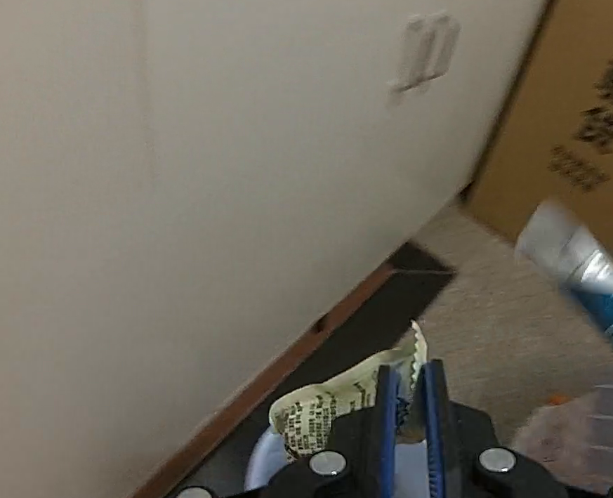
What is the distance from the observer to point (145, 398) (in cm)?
48.7

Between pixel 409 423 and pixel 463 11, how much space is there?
591 millimetres

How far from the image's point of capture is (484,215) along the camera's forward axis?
3.698ft

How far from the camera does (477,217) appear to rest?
1148 millimetres

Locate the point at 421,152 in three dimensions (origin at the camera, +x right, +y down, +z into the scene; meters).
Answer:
(0.197, -0.172, 0.727)

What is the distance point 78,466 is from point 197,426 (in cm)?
25.2

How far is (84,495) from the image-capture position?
0.471 metres

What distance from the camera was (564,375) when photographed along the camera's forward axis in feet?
2.726

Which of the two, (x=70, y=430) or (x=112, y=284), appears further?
(x=70, y=430)

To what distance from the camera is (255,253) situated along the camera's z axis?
20.15 inches

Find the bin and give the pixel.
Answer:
(269,467)

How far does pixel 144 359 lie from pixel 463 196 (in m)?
1.006

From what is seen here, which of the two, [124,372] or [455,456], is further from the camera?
[124,372]

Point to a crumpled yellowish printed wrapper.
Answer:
(326,411)

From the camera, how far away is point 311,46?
1.194 ft

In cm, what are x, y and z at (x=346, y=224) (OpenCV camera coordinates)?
(6.2, -3.8, 66.8)

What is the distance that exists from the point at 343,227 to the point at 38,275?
47.4 centimetres

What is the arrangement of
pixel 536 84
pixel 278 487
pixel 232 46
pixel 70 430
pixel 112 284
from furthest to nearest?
pixel 536 84
pixel 70 430
pixel 112 284
pixel 232 46
pixel 278 487

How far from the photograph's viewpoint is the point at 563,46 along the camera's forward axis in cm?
74.1
